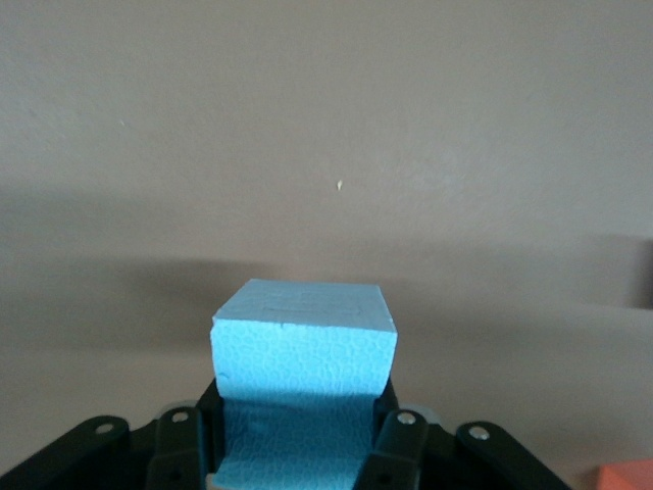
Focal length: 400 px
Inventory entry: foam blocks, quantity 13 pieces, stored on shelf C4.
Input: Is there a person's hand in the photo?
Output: No, there isn't.
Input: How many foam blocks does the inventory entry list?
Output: The entry lists 13 pieces.
Input: Please give distance of the point at (x=39, y=456) from the light blue block located at (x=305, y=342).
Output: Around 7.3 cm
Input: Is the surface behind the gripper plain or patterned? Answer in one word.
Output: Plain
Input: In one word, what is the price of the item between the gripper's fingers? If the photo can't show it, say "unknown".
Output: Unknown
Input: I'd like to know the distance between the point at (x=106, y=378) and the point at (x=429, y=275).
Output: Around 24.6 cm
